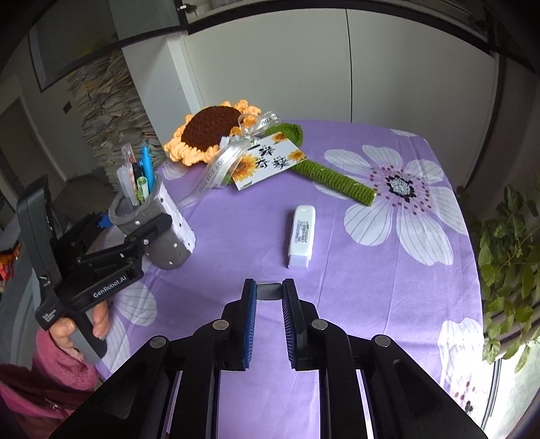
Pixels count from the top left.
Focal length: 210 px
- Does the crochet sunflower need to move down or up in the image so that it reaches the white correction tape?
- down
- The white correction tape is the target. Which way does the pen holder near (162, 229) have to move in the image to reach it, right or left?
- right
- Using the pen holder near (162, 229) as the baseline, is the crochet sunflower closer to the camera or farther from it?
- farther
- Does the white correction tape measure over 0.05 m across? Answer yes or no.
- no
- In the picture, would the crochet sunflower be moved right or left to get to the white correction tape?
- right
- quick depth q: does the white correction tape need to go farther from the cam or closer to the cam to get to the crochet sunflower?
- farther
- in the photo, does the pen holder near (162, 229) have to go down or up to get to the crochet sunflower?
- up
